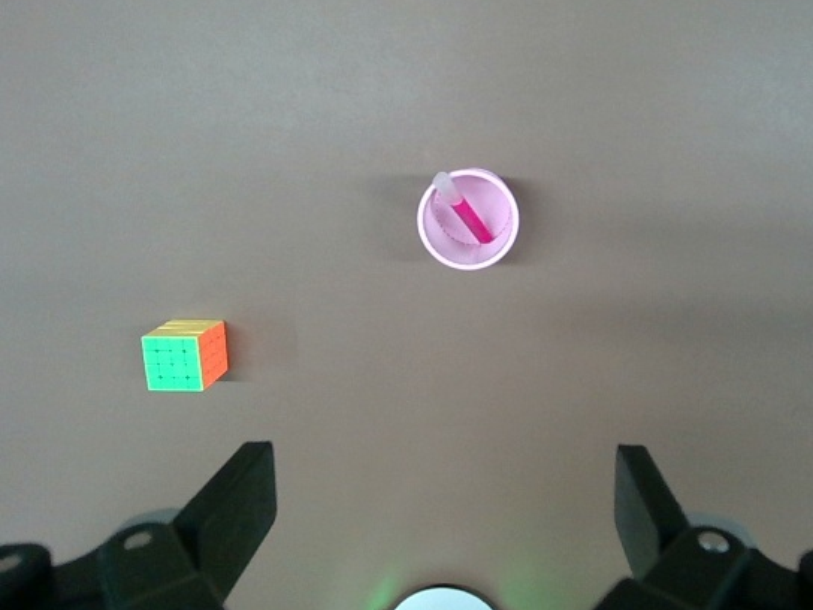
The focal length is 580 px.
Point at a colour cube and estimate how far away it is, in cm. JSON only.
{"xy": [184, 353], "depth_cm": 59.8}
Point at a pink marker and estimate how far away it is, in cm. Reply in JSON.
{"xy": [443, 181], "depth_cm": 50.2}
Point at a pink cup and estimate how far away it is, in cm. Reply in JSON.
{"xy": [456, 256], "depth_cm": 55.8}
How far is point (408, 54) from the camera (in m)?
0.585
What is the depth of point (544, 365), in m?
0.645
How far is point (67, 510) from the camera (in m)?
0.707
